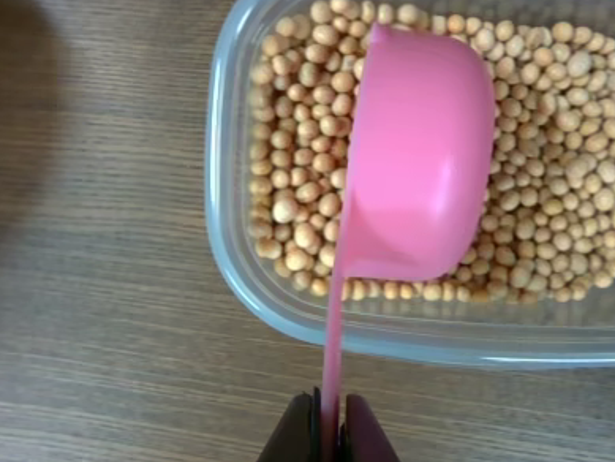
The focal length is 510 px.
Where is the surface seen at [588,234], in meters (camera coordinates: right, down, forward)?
(0.099, 0.001, 0.174)

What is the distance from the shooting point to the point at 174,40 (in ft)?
0.710

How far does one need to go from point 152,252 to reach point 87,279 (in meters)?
0.032

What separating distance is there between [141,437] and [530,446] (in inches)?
6.98

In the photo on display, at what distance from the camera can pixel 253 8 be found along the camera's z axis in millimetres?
141

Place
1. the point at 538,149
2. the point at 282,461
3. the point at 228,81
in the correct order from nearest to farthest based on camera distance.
the point at 282,461 < the point at 228,81 < the point at 538,149

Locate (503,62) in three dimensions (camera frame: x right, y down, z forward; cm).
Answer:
(6.5, -5.6, 16.7)

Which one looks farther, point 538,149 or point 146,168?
point 146,168

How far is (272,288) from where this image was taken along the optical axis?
0.154 m

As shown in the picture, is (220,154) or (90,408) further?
(90,408)

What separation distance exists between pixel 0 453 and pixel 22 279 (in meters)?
0.085

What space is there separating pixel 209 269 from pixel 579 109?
0.158 m

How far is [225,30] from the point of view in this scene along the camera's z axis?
0.143 metres

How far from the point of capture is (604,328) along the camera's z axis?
15.4 centimetres

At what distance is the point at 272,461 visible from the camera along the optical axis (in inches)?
2.67

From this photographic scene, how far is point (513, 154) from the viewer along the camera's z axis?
0.175 m

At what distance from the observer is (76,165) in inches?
8.89

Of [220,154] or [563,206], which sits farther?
[563,206]

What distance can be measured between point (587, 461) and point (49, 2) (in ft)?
1.010

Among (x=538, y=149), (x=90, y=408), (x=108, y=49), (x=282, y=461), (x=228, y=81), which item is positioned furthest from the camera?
(x=90, y=408)

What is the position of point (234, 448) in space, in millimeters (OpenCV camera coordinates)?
(-33, 100, 236)

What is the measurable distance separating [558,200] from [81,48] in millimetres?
200

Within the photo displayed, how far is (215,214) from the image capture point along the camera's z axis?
0.491ft
